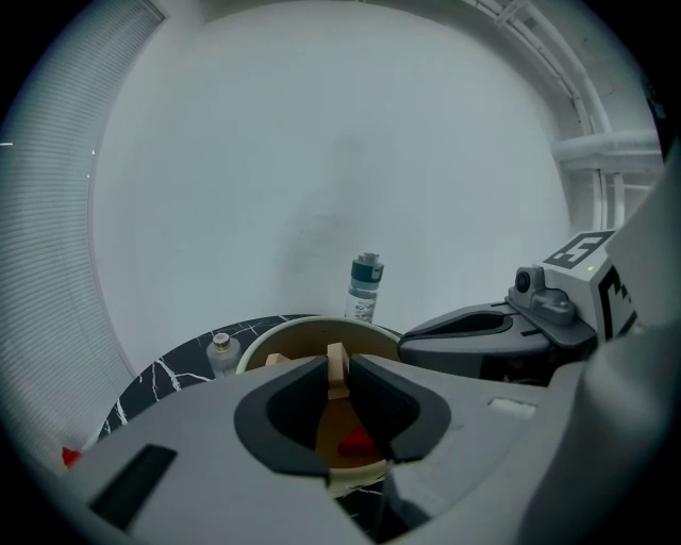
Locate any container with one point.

column 280, row 346

